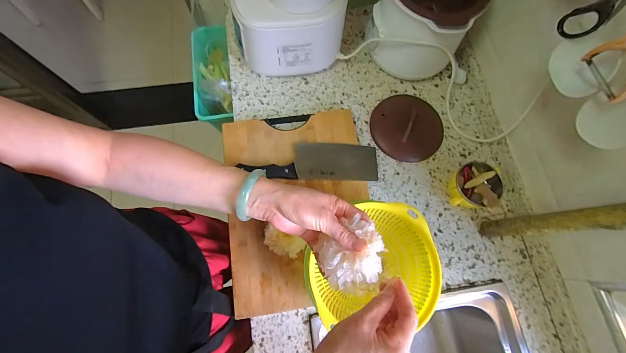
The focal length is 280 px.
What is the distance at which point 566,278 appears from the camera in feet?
1.691

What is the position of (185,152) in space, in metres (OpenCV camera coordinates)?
(-0.158, -0.029, 0.341)

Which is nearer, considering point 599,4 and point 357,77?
point 599,4

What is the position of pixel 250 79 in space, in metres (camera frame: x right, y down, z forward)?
(-0.152, -0.234, 0.669)

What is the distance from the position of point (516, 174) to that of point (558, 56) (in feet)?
1.007

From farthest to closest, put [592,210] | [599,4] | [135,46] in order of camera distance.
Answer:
[135,46] → [592,210] → [599,4]

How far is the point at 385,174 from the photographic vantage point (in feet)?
2.024

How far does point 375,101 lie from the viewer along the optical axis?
66.9cm

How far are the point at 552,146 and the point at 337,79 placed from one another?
1.502ft

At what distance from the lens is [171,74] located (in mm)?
2069

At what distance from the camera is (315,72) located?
67.1 cm

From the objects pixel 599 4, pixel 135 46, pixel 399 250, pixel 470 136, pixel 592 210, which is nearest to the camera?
pixel 599 4

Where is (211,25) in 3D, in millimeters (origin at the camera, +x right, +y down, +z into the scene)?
(-283, -418, 765)

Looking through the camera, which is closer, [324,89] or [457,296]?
[457,296]

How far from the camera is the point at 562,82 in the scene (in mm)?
341

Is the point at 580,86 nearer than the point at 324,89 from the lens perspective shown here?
Yes

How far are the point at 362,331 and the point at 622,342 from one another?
0.504 metres

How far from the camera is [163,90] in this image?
57.52 inches

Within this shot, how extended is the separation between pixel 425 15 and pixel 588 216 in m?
0.400

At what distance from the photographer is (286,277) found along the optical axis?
1.721 ft

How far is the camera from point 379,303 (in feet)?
0.994

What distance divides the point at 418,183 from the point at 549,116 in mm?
260

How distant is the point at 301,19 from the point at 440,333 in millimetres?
799
